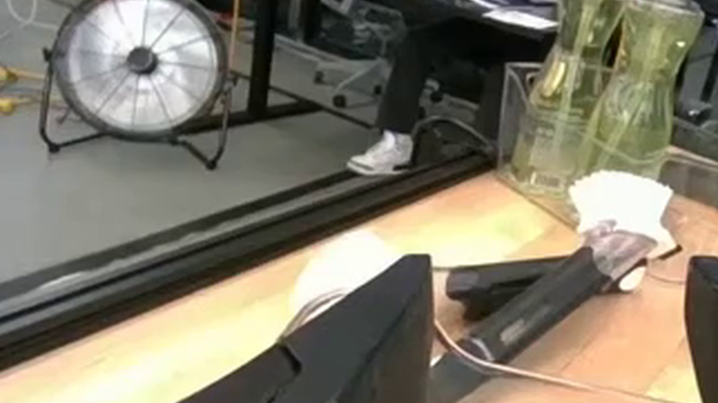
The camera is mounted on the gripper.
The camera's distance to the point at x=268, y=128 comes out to 11 feet.
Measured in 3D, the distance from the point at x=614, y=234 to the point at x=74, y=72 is 9 feet.
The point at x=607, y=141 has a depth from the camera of 2 feet.
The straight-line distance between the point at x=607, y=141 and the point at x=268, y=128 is 10 feet.
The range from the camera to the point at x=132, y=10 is 10 feet.
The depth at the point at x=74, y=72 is 10 feet.
